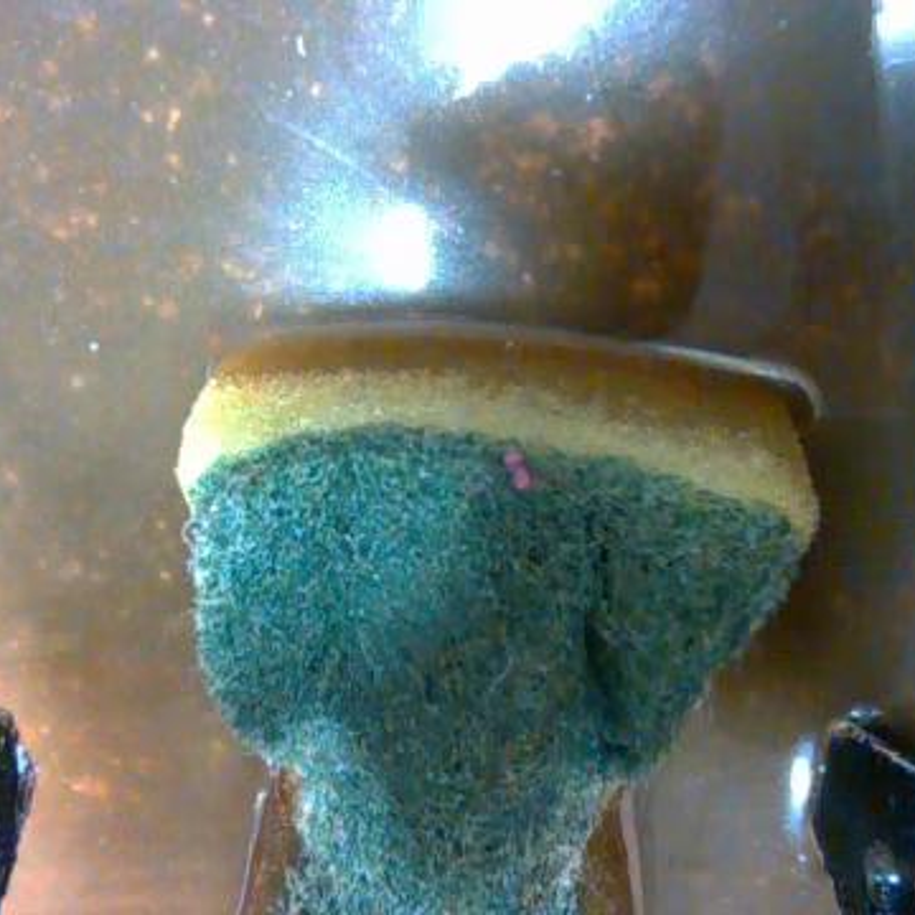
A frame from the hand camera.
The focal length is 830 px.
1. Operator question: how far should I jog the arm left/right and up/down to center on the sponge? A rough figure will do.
right 1 cm and up 3 cm
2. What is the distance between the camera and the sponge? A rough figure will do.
8 cm
